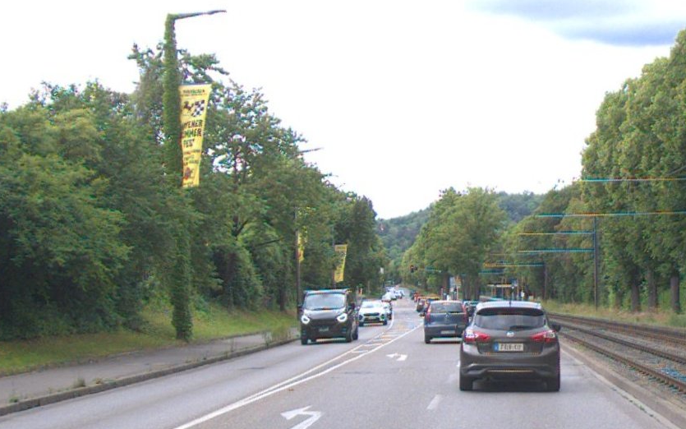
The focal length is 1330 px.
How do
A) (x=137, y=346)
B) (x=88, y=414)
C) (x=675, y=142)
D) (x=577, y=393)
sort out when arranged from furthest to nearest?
1. (x=675, y=142)
2. (x=137, y=346)
3. (x=577, y=393)
4. (x=88, y=414)

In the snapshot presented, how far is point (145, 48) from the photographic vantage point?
4836 centimetres

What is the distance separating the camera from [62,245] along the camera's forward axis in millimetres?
33102

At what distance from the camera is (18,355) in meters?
32.2

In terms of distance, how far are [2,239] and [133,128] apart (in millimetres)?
9765

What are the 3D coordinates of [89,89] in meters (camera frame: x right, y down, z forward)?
(-7.53, -3.54, 41.77)

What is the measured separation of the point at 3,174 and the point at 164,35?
15.7 metres

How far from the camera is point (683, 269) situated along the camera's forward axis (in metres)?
72.4

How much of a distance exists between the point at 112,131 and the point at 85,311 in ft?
17.9

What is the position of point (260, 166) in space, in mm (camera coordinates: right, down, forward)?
(-4431, -2467, 73531)

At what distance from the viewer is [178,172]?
47500 millimetres

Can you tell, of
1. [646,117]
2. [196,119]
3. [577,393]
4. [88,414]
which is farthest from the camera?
[646,117]

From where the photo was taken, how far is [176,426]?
17342mm

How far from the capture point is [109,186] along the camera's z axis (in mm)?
36804

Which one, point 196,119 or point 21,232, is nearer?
point 21,232

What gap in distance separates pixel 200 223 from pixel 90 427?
83.9ft

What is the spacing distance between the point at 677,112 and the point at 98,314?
113 ft

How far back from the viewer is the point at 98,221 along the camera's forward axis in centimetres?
3481

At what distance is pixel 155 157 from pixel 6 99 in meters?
7.05

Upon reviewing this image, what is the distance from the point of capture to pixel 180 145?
47679 mm

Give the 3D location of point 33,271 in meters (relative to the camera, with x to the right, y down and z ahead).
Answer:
(-7.81, 1.42, 35.24)

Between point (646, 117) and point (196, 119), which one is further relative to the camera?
point (646, 117)
